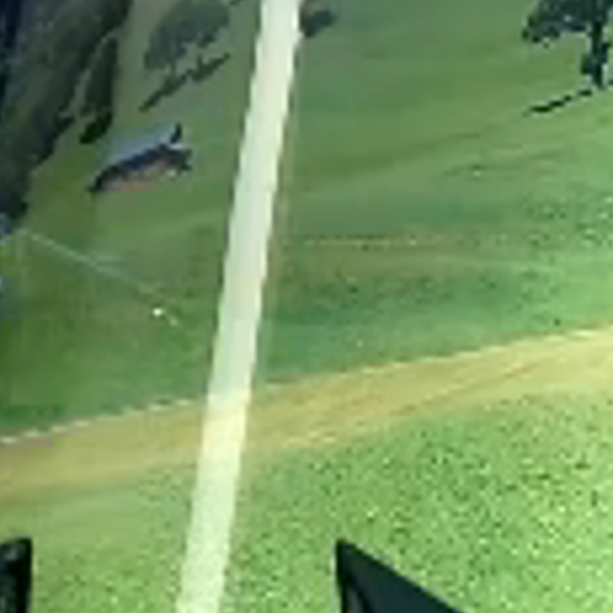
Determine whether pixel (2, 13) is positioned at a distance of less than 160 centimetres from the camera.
yes
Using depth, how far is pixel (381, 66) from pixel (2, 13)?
about 51.2 centimetres
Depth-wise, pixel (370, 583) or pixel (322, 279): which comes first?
pixel (370, 583)
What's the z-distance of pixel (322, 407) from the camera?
about 65.7 centimetres
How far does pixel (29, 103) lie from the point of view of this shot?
about 101.5 centimetres
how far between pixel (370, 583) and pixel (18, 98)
about 94.0 centimetres
